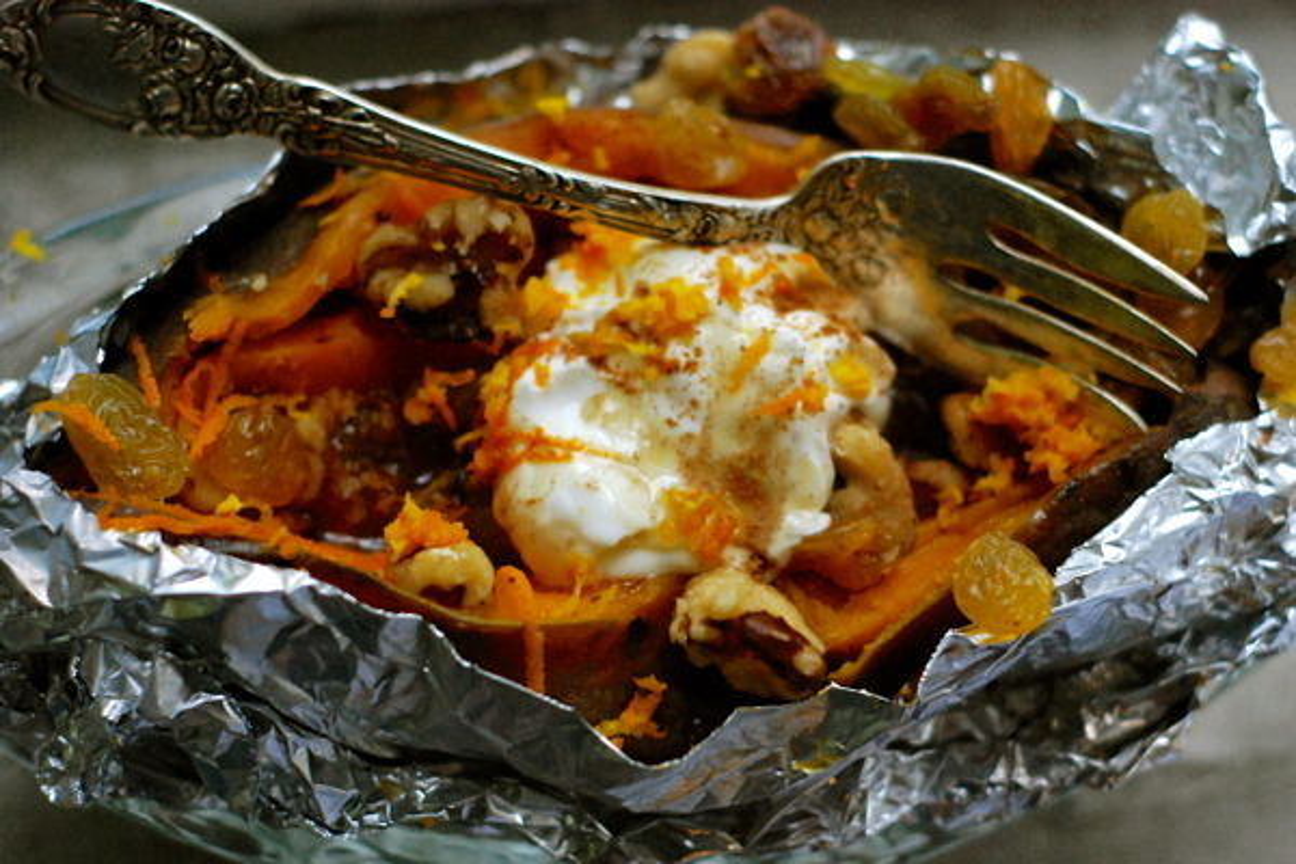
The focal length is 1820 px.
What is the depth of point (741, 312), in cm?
23.4
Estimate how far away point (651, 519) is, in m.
0.220
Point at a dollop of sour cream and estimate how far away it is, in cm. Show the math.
Location: (679, 411)
Opposite edges: (502, 523), (852, 299)
Apparent span = sqrt((852 - 502)^2 + (523 - 299)^2) = 416 px
Physical span ≈ 5.2 cm
Depth = focal length * physical span / apparent span = 1820 * 5.2 / 416 = 22.8 cm
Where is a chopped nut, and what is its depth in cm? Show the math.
Location: (448, 253)
Opposite edges: (361, 279), (532, 230)
Apparent span = sqrt((532 - 361)^2 + (279 - 230)^2) = 178 px
Physical span ≈ 2.2 cm
Depth = focal length * physical span / apparent span = 1820 * 2.2 / 178 = 22.5 cm
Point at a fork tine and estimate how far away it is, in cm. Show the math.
Location: (1061, 340)
Opposite edges: (949, 281), (1180, 389)
Apparent span = sqrt((1180 - 949)^2 + (389 - 281)^2) = 255 px
Physical span ≈ 3.3 cm
Depth = focal length * physical span / apparent span = 1820 * 3.3 / 255 = 23.6 cm
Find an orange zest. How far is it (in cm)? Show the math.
Location: (1044, 420)
Opposite edges: (986, 385), (1098, 452)
Apparent span = sqrt((1098 - 986)^2 + (452 - 385)^2) = 131 px
Physical span ≈ 1.7 cm
Depth = focal length * physical span / apparent span = 1820 * 1.7 / 131 = 23.6 cm
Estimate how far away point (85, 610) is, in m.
0.210
